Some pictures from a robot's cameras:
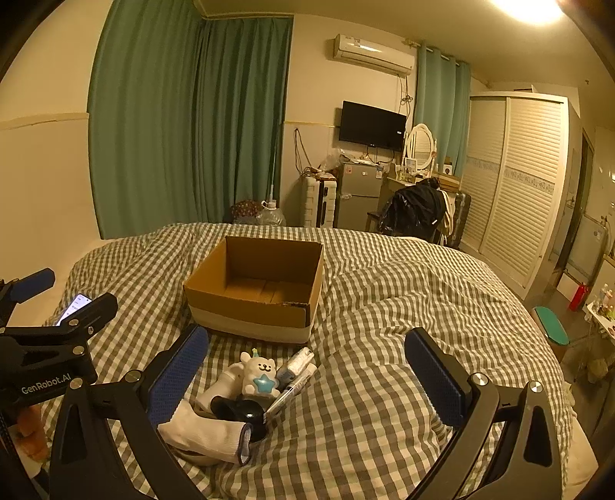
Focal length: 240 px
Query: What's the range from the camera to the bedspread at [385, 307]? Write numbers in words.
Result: Four hundred twelve millimetres.
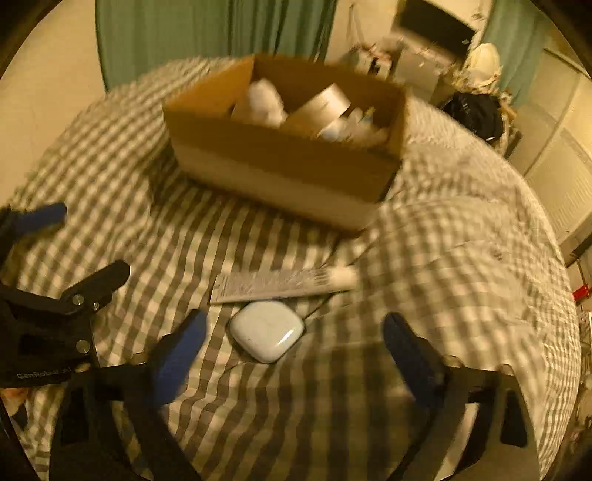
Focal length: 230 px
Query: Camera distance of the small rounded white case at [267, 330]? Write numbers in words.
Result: One hundred fifty-seven millimetres.
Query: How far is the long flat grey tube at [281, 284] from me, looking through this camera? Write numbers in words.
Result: One hundred eighty millimetres.
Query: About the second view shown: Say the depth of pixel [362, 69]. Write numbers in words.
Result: One thousand two hundred seventy-three millimetres.
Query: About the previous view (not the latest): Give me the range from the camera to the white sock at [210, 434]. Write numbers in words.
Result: One hundred eighty-one millimetres.
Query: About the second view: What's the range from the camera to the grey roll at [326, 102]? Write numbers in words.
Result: One hundred eighty-five millimetres.
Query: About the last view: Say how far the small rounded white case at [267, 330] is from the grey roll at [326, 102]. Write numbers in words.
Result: Two hundred seven millimetres.
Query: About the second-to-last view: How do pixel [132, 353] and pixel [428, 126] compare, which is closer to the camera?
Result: Pixel [132, 353].
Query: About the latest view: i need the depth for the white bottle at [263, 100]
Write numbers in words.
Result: Two hundred twenty-two millimetres.
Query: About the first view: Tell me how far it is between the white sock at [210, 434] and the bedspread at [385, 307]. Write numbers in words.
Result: Three hundred forty-nine millimetres.
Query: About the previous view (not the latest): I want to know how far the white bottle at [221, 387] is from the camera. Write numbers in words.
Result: Two hundred eighty-five millimetres.
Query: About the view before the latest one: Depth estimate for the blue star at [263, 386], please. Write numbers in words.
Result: Two hundred seventy-three millimetres.
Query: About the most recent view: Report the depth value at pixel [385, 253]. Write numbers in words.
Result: One hundred eighty-one millimetres.
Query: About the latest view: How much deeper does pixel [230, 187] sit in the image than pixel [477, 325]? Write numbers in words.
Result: One hundred eighteen millimetres.
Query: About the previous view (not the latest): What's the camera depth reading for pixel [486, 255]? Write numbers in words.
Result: Two thousand one hundred twenty-five millimetres.
